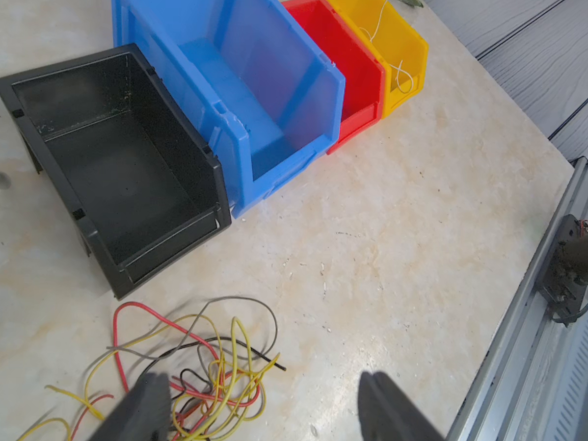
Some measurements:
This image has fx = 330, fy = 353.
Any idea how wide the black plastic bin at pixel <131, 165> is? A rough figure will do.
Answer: about 114 mm
